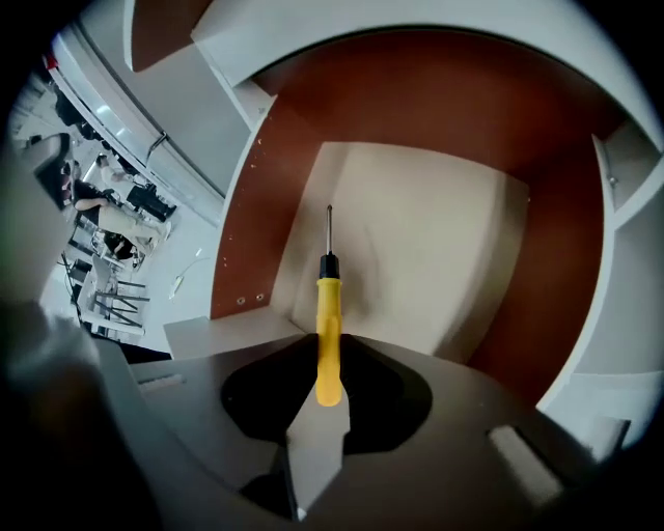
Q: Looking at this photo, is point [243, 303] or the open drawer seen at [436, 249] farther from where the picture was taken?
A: Point [243, 303]
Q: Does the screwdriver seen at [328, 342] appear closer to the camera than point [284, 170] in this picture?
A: Yes
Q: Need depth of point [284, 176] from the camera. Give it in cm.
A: 16.5 cm
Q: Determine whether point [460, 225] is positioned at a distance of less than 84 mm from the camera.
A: No
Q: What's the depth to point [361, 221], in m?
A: 0.167 m
